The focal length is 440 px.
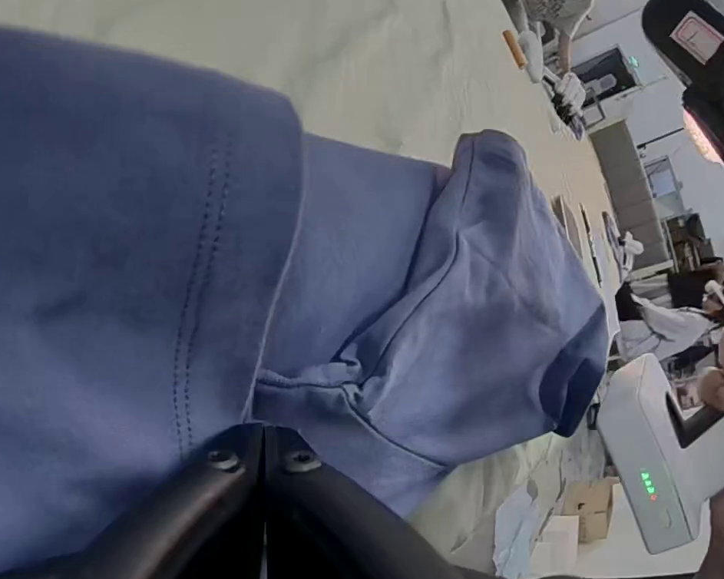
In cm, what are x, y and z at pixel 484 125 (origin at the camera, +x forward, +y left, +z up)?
(35.3, -11.1, 13.7)

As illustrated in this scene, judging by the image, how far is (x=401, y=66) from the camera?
248 mm

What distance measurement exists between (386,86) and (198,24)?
122 millimetres

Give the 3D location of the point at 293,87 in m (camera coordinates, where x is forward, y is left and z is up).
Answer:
(0.165, 0.026, 0.083)

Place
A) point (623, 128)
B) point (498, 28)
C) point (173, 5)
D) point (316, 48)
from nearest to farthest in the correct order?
point (173, 5)
point (316, 48)
point (498, 28)
point (623, 128)

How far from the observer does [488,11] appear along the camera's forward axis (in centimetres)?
60.1

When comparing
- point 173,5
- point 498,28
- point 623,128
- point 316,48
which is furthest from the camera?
point 623,128

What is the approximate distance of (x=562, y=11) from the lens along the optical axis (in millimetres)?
1822

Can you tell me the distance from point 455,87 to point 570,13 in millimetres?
2204

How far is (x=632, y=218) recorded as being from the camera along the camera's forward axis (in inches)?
119.74

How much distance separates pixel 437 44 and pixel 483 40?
0.670 feet

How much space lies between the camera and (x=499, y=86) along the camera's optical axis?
451mm

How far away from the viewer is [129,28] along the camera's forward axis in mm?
107

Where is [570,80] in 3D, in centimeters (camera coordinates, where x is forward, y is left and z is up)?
(179.8, -104.5, 94.2)

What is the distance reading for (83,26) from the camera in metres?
0.094

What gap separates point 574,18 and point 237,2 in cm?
243.0

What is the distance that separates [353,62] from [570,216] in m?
0.437

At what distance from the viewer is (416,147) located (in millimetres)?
237

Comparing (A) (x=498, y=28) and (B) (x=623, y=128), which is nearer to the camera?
(A) (x=498, y=28)

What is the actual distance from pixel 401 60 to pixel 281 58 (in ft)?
0.388

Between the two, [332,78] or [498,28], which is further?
[498,28]

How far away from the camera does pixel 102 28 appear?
0.099m
